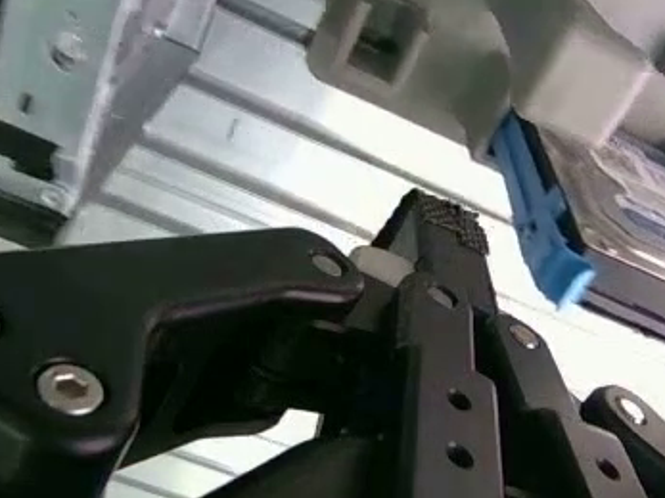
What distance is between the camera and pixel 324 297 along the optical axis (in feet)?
0.347

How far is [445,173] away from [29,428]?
326mm

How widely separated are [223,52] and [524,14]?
15.3 cm

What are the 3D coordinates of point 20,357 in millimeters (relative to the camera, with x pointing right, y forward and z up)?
(-29, 73, -10)

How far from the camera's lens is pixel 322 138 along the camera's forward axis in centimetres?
37.3

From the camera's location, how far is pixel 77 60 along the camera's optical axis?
0.182 meters

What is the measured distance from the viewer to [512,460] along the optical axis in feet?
0.337

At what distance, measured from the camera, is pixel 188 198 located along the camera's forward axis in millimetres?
396

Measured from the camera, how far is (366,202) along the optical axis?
1.277ft

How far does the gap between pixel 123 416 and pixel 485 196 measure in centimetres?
32.8

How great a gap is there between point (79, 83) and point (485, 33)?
0.204 meters

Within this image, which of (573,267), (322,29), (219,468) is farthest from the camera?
(219,468)

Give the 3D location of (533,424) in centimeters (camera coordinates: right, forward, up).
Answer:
(2.7, 10.0, -2.4)

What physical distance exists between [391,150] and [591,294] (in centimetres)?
17.0

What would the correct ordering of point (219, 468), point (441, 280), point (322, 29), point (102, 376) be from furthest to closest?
point (219, 468), point (322, 29), point (441, 280), point (102, 376)

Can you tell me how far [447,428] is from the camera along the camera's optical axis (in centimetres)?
8.6

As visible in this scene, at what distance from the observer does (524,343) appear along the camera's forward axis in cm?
12.1

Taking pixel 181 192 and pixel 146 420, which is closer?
pixel 146 420

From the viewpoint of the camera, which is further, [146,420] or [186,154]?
[186,154]

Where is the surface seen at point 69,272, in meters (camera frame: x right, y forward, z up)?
(-0.029, 0.087, -0.003)

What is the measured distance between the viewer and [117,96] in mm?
273

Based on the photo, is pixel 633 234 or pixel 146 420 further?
pixel 633 234

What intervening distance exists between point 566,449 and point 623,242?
149mm
